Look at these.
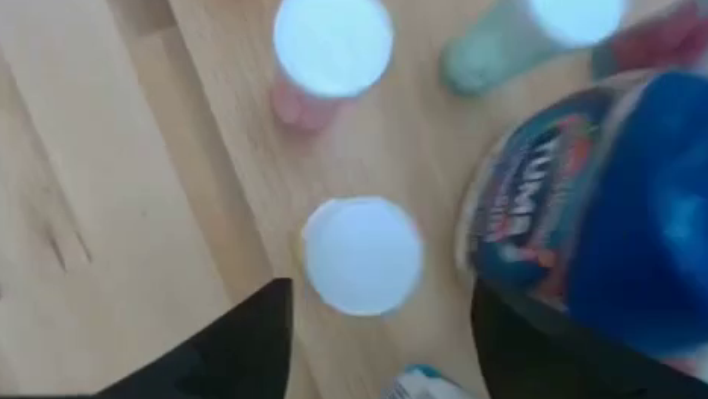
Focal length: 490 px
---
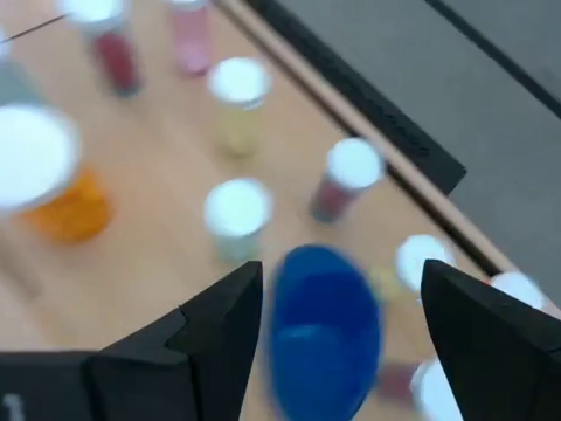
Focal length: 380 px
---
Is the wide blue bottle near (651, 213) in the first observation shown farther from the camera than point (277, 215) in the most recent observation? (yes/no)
No.

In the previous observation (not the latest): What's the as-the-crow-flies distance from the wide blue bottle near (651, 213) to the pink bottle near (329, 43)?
2.9 in.

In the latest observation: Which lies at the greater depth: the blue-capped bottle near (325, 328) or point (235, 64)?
Point (235, 64).

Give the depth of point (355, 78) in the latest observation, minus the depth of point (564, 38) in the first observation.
22.0 in.

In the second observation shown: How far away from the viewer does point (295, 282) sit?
5.2 in.

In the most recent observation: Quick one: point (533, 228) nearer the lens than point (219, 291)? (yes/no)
No.

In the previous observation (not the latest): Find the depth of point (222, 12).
6.4 in.

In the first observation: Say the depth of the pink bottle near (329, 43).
4.2 in.

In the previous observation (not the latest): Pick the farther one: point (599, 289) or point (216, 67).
Point (216, 67).

